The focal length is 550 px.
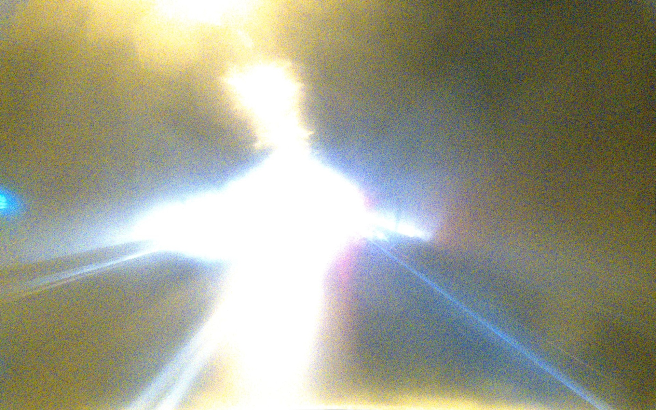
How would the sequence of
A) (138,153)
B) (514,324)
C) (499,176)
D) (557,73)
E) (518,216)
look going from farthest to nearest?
(138,153)
(499,176)
(518,216)
(557,73)
(514,324)

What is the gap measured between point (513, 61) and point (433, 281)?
4.31 meters

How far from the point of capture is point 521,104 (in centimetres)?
1056

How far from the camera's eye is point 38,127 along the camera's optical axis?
12551mm

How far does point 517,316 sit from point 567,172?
313 centimetres

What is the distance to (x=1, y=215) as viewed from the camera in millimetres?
11216

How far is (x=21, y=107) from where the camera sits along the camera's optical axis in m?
11.8

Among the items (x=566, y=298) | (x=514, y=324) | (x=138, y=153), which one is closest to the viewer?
(x=514, y=324)

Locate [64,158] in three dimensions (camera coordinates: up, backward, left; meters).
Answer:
(1.04, -14.07, 6.86)

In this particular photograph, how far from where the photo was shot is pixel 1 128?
1110 centimetres

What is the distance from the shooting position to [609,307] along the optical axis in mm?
7166

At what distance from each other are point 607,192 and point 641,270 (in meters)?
1.31

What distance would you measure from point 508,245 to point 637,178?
4.53m

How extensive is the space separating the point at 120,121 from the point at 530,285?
43.0ft

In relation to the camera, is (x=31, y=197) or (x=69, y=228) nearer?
(x=31, y=197)

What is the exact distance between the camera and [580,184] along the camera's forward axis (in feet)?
27.8

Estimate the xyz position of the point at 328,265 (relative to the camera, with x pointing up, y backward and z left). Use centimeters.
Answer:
(-305, -2752, 23)

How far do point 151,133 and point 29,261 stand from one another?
8.96 metres

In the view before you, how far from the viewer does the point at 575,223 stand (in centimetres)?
851

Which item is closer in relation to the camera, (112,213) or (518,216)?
(518,216)

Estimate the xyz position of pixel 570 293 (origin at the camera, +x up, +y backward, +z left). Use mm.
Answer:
(-1299, -8169, -3505)

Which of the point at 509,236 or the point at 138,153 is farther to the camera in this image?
the point at 138,153

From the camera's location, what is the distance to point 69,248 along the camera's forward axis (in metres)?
13.8
